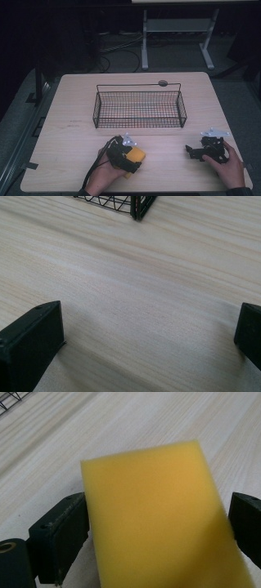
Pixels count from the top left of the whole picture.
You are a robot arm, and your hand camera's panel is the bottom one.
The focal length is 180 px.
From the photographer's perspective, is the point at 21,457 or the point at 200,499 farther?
the point at 21,457

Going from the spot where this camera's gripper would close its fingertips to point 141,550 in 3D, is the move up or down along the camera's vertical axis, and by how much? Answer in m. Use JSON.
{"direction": "down", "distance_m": 0.022}

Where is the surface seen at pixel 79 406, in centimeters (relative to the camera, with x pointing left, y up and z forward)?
(4.1, 6.7, 14.5)

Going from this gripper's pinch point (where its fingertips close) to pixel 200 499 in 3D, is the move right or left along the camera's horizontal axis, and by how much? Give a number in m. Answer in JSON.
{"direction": "right", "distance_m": 0.021}

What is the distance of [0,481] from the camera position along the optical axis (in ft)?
0.415

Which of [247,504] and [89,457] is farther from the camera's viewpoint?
[89,457]

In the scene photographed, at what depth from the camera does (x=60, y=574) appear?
68 millimetres

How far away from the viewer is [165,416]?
144 mm

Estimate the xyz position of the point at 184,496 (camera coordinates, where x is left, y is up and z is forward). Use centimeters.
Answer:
(-3.0, -0.3, 9.4)

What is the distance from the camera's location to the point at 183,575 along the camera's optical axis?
0.074m

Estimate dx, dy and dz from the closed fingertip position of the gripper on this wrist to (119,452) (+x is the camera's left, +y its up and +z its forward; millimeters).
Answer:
(26, 35, 21)

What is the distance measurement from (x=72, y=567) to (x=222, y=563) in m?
0.086

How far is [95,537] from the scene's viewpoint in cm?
8.2

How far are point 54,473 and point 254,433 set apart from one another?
161mm

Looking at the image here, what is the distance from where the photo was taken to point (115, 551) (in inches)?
3.37

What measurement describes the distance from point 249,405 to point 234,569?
14.7cm

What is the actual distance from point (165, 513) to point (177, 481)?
0.063 ft

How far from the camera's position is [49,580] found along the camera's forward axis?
0.067 metres

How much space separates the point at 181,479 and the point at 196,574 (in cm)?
4.8

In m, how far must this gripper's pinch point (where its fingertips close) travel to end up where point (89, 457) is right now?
0.060

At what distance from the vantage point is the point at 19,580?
0.158 feet

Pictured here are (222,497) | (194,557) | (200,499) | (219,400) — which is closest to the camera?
(194,557)

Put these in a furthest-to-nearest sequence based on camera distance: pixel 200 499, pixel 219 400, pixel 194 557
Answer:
pixel 219 400 > pixel 200 499 > pixel 194 557

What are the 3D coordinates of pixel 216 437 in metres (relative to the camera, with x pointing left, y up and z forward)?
(-0.070, 0.043, 0.139)

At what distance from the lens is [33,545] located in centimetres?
6.5

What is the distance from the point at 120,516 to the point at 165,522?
0.075 ft

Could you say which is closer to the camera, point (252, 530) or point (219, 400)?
point (252, 530)
